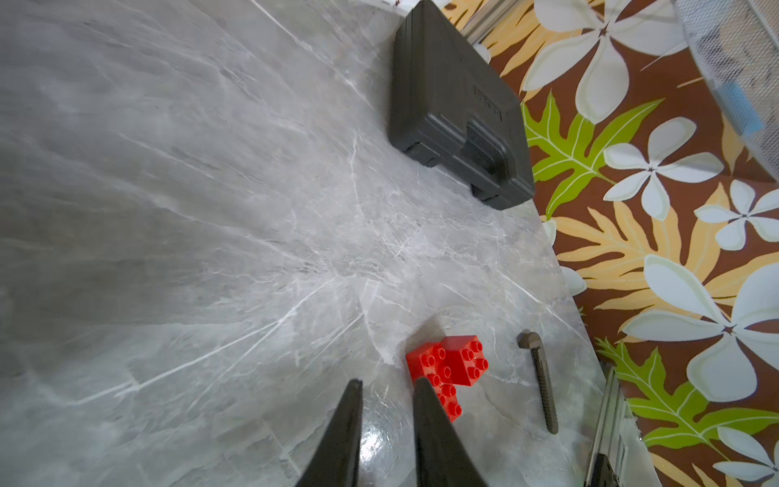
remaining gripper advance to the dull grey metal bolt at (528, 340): 8.5 in.
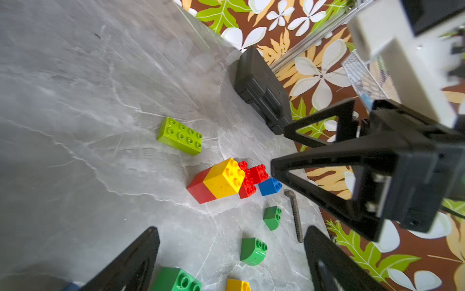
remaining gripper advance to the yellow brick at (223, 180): 3.7 in.
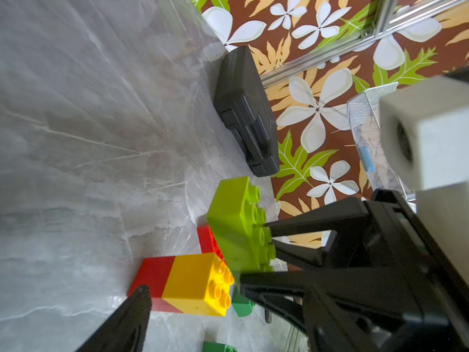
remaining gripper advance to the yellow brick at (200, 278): 1.5 in.
